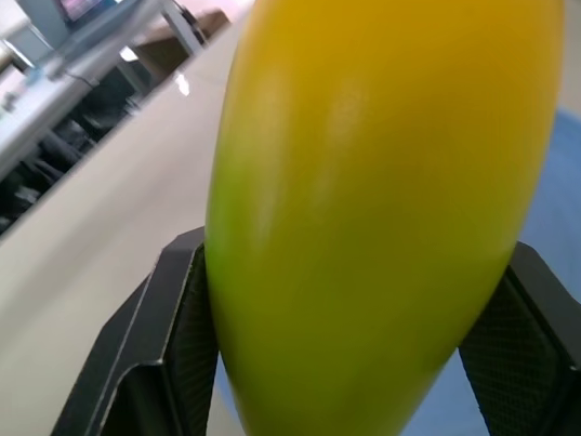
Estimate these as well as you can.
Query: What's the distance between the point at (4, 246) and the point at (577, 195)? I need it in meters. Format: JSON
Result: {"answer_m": 0.598}
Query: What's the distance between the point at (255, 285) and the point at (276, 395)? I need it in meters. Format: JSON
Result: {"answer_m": 0.019}
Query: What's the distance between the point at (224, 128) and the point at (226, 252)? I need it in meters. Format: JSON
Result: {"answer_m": 0.019}
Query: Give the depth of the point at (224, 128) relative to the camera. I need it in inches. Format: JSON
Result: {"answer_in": 2.5}
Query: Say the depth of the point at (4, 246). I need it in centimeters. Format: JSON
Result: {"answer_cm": 52.9}
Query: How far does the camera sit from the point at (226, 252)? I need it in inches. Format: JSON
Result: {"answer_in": 2.5}
